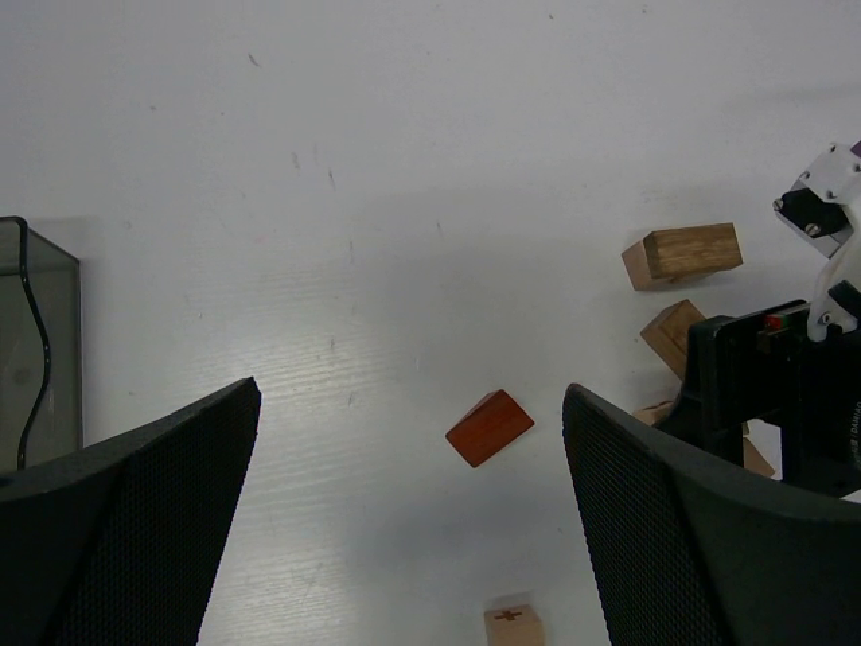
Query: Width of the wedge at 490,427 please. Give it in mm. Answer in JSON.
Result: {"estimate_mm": 32}
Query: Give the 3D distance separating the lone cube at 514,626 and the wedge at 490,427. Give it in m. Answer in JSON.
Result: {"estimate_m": 0.117}
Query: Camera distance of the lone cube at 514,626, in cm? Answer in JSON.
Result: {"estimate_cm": 30.9}
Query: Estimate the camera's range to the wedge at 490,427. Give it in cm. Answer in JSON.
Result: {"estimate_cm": 33.5}
